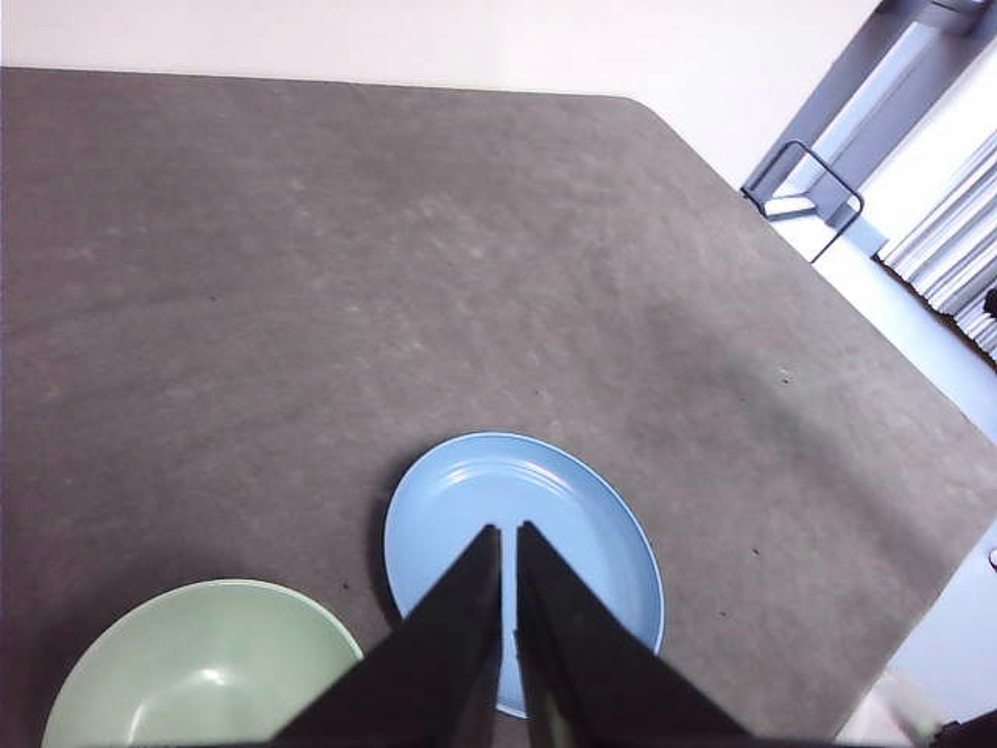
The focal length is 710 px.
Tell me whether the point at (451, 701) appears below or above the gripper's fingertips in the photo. Below
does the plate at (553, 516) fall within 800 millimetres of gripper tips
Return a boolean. True
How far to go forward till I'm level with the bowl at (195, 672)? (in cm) Approximately 18.2 centimetres
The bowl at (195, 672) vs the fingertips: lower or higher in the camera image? Lower
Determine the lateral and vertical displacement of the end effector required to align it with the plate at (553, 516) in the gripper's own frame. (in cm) Right: 3.1 centimetres, down: 20.8 centimetres
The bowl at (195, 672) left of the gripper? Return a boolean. True
